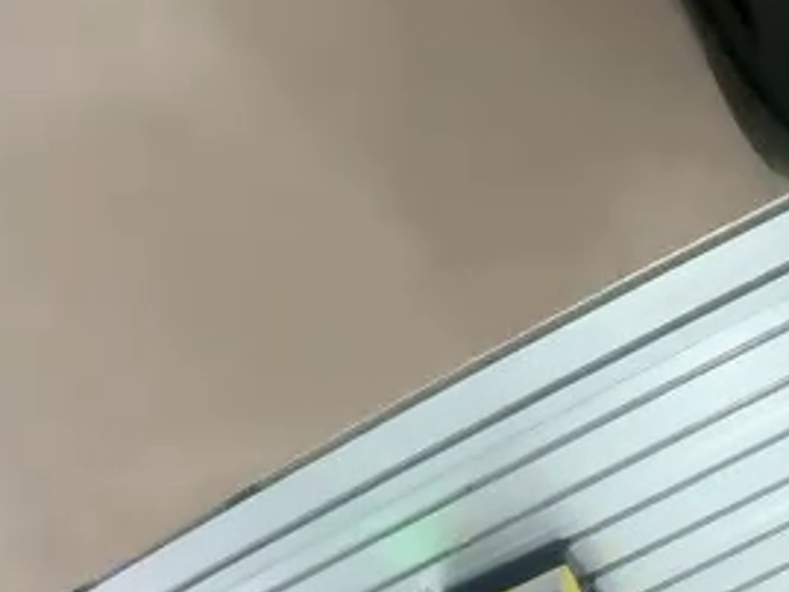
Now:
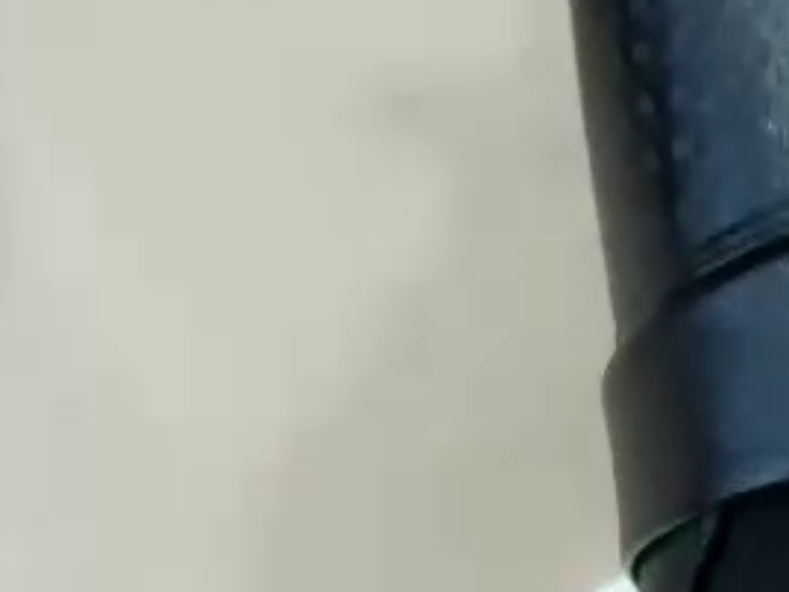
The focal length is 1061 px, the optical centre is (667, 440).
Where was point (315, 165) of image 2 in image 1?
out of view
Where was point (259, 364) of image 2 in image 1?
out of view
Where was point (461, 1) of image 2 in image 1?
out of view
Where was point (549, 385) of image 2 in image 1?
out of view
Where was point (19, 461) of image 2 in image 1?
out of view
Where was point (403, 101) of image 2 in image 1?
out of view
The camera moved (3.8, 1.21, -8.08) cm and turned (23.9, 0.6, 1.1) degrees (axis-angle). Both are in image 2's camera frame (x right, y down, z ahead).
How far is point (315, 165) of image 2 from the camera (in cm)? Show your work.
Match in image 1: out of view, so can't triangulate
Estimated depth ~ 33.9 cm
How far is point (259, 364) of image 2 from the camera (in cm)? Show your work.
Match in image 1: out of view, so can't triangulate
Estimated depth ~ 35.0 cm
